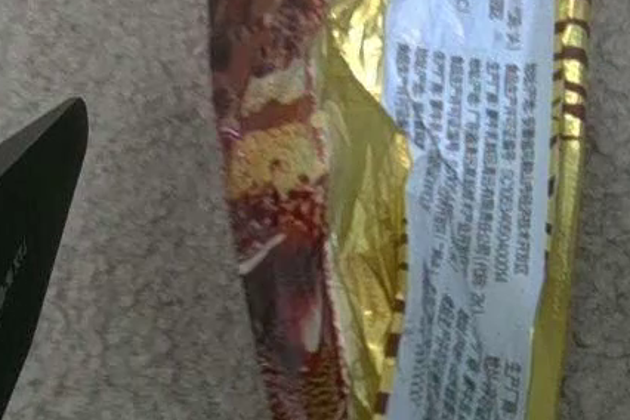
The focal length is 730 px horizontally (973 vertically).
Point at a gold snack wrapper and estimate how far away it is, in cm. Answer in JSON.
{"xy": [428, 61], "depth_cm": 13.4}
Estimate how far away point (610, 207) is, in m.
0.139
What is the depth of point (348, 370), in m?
0.109
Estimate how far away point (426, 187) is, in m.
0.126
